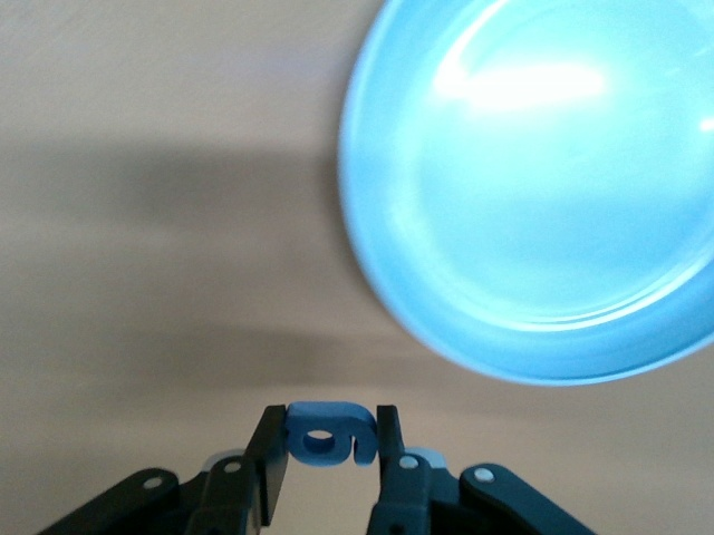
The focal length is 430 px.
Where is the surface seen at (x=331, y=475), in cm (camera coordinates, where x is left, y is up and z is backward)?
(1.6, -11.6, -24.2)

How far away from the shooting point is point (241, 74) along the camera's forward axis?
17.3 centimetres

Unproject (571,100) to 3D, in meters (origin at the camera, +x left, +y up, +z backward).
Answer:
(-0.087, 0.069, -0.175)

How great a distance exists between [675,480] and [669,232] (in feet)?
0.510

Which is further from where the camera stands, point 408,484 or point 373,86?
point 373,86

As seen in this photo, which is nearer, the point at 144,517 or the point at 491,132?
the point at 144,517

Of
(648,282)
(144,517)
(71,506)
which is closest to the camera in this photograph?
(144,517)

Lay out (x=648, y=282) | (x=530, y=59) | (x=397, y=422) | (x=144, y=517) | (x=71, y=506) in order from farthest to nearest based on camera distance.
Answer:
(x=71, y=506) → (x=648, y=282) → (x=530, y=59) → (x=397, y=422) → (x=144, y=517)

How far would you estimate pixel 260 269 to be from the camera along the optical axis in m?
0.200

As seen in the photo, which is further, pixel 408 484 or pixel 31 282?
pixel 31 282

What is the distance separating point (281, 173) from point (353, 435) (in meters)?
0.110

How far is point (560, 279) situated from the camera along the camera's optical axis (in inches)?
7.71

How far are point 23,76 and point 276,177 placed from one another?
0.350ft

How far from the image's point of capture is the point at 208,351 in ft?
0.704

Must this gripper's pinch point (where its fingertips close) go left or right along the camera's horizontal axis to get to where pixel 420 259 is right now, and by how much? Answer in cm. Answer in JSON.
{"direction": "right", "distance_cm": 3.7}

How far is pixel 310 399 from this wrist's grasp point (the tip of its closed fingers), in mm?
63

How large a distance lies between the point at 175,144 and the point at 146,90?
0.023m

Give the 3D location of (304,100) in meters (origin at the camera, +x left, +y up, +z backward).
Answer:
(0.023, 0.069, -0.176)

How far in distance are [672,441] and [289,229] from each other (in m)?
0.239

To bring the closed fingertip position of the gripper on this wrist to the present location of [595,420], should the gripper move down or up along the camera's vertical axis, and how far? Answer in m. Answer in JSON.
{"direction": "down", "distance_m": 0.023}

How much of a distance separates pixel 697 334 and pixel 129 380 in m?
0.271

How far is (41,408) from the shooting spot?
0.734 ft

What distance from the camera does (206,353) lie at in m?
0.215

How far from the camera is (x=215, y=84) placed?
0.174m

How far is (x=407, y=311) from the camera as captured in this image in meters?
0.182

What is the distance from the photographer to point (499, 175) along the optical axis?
0.184 m

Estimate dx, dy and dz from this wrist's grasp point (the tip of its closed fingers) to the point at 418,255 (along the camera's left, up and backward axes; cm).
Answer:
(-3.7, 6.6, -2.5)
